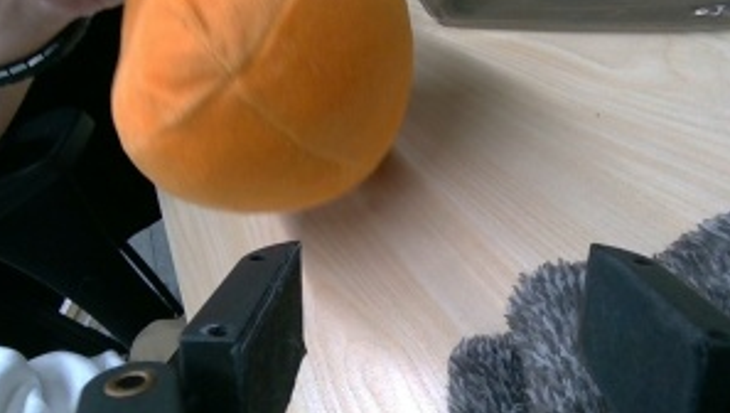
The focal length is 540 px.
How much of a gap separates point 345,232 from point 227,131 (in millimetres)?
93

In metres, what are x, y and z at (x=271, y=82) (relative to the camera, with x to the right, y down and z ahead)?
(-0.029, -0.038, 0.170)

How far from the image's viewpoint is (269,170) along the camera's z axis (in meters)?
0.188

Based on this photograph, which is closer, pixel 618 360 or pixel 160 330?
pixel 618 360

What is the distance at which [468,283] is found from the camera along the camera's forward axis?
197 mm

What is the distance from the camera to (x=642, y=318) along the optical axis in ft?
0.247

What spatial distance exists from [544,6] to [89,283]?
0.472 meters

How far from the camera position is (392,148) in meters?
0.277

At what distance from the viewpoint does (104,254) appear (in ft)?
1.695

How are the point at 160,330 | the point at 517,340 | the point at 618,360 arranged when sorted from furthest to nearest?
the point at 160,330
the point at 517,340
the point at 618,360

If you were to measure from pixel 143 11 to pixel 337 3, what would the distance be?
60 mm

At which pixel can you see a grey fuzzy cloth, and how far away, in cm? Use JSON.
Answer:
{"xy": [546, 389], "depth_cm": 11.7}

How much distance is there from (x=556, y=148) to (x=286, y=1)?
120mm

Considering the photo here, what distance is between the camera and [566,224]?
0.191 m

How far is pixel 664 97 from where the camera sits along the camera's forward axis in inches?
8.01

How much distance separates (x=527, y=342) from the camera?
0.132 meters

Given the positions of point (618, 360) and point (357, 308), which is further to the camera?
point (357, 308)

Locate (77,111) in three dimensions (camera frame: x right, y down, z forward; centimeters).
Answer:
(-23.4, -7.7, 45.2)
